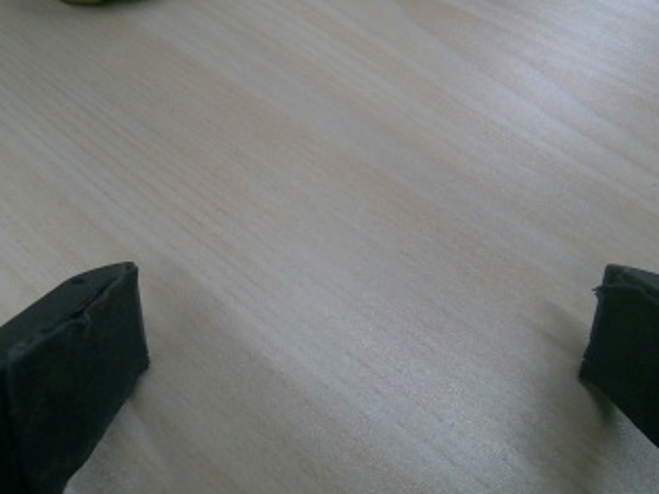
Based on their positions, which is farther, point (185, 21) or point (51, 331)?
point (185, 21)

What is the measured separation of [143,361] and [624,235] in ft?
0.384

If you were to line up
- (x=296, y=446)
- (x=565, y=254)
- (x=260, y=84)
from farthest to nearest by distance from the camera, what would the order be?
(x=260, y=84), (x=565, y=254), (x=296, y=446)

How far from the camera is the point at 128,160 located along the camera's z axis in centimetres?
12.1

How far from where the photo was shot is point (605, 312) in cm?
7.9

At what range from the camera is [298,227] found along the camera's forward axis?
0.370 feet

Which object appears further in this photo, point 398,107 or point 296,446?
point 398,107

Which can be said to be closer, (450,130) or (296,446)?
(296,446)

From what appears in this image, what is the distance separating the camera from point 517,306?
105mm

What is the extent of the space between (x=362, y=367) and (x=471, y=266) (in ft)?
0.117

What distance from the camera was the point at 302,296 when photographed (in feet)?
0.343

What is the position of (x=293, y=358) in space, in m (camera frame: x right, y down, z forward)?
(-0.008, 0.024, 0.098)

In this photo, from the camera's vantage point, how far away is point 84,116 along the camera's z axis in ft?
0.418

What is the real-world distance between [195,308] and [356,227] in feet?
0.141

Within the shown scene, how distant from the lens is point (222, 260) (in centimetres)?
10.8

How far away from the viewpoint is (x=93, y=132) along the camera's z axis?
0.125 metres

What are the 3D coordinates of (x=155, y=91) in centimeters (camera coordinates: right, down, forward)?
(-5.1, -4.6, 13.2)

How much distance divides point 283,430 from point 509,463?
0.148 ft

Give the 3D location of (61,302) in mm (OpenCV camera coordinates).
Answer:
(-38, 8, 64)

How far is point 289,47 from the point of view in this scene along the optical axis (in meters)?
0.141

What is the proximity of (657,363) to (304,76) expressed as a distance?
111mm

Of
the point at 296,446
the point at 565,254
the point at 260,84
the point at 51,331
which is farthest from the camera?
the point at 260,84

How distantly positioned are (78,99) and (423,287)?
111mm
